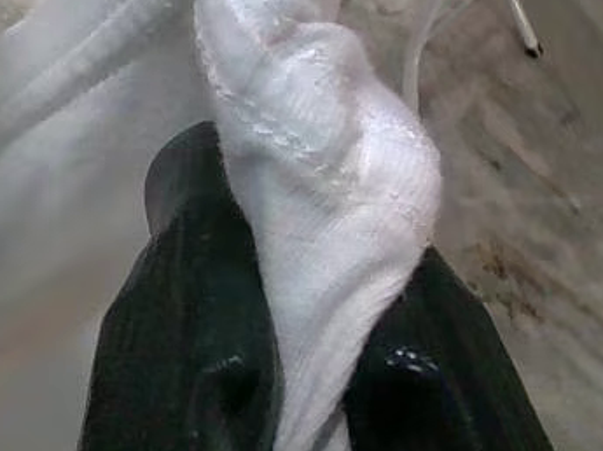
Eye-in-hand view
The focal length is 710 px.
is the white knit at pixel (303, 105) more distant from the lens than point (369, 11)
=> Nope.
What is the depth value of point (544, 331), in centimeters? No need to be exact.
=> 121 centimeters.
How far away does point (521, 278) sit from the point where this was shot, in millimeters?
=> 1219 millimeters.
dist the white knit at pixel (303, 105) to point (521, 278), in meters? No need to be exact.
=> 1.21 meters.
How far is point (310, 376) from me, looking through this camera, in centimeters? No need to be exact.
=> 6 centimeters.
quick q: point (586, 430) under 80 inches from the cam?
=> Yep.
